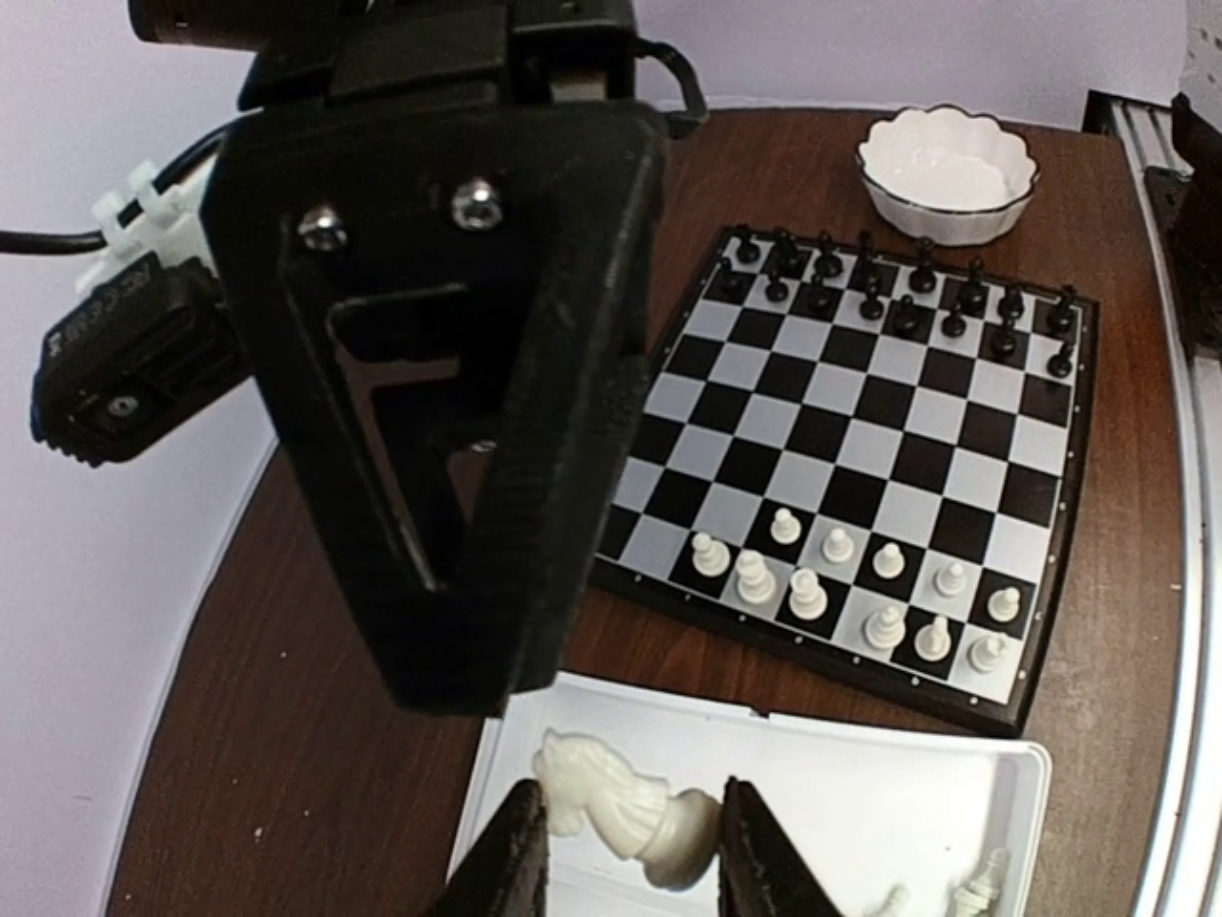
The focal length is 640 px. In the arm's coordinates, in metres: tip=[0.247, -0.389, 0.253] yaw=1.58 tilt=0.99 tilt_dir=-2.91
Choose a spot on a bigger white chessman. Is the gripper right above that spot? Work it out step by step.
Bigger white chessman: at (652, 826)
Where the gripper would land: (635, 811)
Gap right in the picture ≈ 0.005 m
Gap up in the picture ≈ -0.002 m
Picture right, in the arm's axes = (cos(yaw), sin(yaw)) = (cos(1.58), sin(1.58)) = (-0.009, 1.000)
Picture up, in the arm's axes = (-sin(yaw), cos(yaw)) = (-1.000, -0.009)
Move = gap right × picture right + gap up × picture up = 0.005 × (-0.009, 1.000) + (-0.002) × (-1.000, -0.009) = (0.002, 0.005) m
New position = tip + move = (0.247, -0.389) + (0.002, 0.005) = (0.249, -0.384) m
Length of the move = √(0.002² + 0.005²) = 0.005 m
Lined up (within 0.02 m)? 0.005 < 0.02, so yes
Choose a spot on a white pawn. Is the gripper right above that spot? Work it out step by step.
White pawn: at (808, 600)
Where the gripper would land: (635, 811)
Gap right in the picture ≈ 0.022 m
Gap up in the picture ≈ 0.099 m
Picture right, in the arm's axes = (cos(yaw), sin(yaw)) = (cos(1.58), sin(1.58)) = (-0.009, 1.000)
Picture up, in the arm's axes = (-sin(yaw), cos(yaw)) = (-1.000, -0.009)
Move = gap right × picture right + gap up × picture up = 0.022 × (-0.009, 1.000) + 0.099 × (-1.000, -0.009) = (-0.099, 0.021) m
New position = tip + move = (0.247, -0.389) + (-0.099, 0.021) = (0.148, -0.368) m
Length of the move = √((-0.099)² + 0.021²) = 0.101 m
Lined up (within 0.02 m)? 0.101 ≥ 0.02, so no
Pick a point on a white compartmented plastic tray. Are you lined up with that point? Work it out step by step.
White compartmented plastic tray: at (884, 810)
Where the gripper would land: (635, 811)
Gap right in the picture ≈ 0.050 m
Gap up in the picture ≈ -0.004 m
Picture right, in the arm's axes = (cos(yaw), sin(yaw)) = (cos(1.58), sin(1.58)) = (-0.009, 1.000)
Picture up, in the arm's axes = (-sin(yaw), cos(yaw)) = (-1.000, -0.009)
Move = gap right × picture right + gap up × picture up = 0.050 × (-0.009, 1.000) + (-0.004) × (-1.000, -0.009) = (0.004, 0.050) m
New position = tip + move = (0.247, -0.389) + (0.004, 0.050) = (0.251, -0.339) m
Length of the move = √(0.004² + 0.050²) = 0.050 m
Lined up (within 0.02 m)? 0.050 ≥ 0.02, so no
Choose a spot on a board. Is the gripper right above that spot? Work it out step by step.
Board: at (919, 440)
Where the gripper would land: (635, 811)
Gap right in the picture ≈ 0.097 m
Gap up in the picture ≈ 0.188 m
Picture right, in the arm's axes = (cos(yaw), sin(yaw)) = (cos(1.58), sin(1.58)) = (-0.009, 1.000)
Picture up, in the arm's axes = (-sin(yaw), cos(yaw)) = (-1.000, -0.009)
Move = gap right × picture right + gap up × picture up = 0.097 × (-0.009, 1.000) + 0.188 × (-1.000, -0.009) = (-0.189, 0.095) m
New position = tip + move = (0.247, -0.389) + (-0.189, 0.095) = (0.058, -0.294) m
Length of the move = √((-0.189)² + 0.095²) = 0.212 m
Lined up (within 0.02 m)? 0.212 ≥ 0.02, so no
